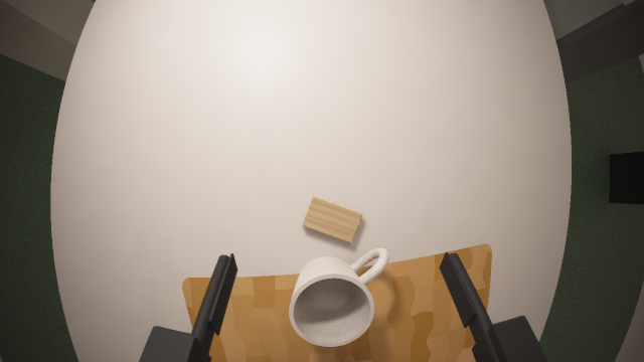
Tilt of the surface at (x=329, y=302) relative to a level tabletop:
0 deg
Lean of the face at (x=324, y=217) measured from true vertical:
90 deg
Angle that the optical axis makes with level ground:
87 deg
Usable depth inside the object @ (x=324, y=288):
6.5 cm
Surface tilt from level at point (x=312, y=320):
86 deg
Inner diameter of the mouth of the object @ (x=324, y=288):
6.8 cm
